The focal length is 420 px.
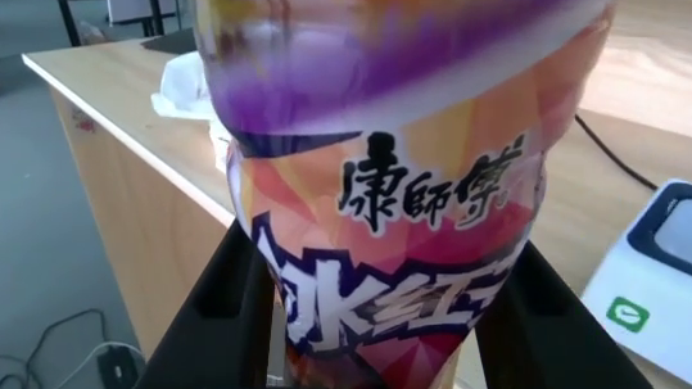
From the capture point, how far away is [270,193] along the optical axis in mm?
68

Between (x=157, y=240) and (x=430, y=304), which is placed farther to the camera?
(x=157, y=240)

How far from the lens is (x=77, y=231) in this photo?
6.125 ft

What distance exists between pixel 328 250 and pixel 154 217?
1103 mm

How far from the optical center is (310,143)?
6.1 centimetres

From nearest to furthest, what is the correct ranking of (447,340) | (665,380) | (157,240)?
1. (447,340)
2. (665,380)
3. (157,240)

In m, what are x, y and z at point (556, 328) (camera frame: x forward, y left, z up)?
(0.077, -0.039, -0.025)

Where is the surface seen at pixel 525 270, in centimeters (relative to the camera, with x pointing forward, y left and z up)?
(9.2, -3.9, -1.7)

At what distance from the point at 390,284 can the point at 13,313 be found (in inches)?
75.28

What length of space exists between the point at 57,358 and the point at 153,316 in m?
0.504

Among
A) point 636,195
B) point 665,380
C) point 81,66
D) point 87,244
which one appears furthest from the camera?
point 87,244

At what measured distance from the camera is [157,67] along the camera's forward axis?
72.2 cm

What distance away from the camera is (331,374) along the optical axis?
0.281ft

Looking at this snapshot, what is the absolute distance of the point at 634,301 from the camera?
0.760 ft

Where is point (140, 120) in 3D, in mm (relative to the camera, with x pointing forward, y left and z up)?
(525, 259, 93)

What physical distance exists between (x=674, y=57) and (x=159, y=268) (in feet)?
3.711

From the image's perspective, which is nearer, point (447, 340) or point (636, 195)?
point (447, 340)

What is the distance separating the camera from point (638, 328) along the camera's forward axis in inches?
9.17

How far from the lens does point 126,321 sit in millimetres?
1441

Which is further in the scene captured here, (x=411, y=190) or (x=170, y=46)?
(x=170, y=46)

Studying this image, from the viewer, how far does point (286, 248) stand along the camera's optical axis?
72 millimetres

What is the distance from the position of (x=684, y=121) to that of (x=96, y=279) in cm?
183.2
